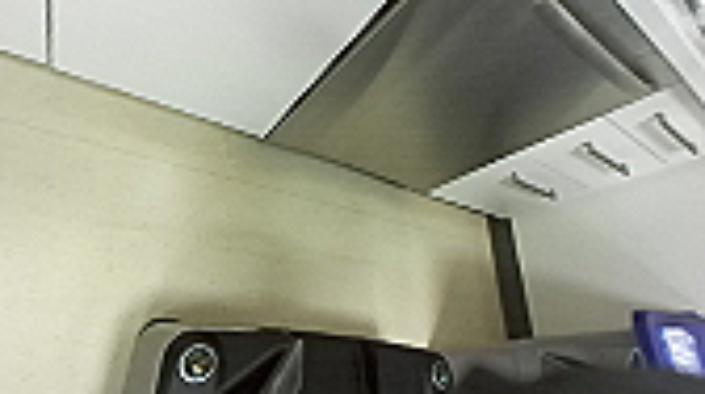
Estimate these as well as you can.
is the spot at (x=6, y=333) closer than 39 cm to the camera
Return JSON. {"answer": false}
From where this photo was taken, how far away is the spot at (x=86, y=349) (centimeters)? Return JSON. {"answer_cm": 75.4}
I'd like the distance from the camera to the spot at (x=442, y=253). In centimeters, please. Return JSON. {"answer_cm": 146.3}
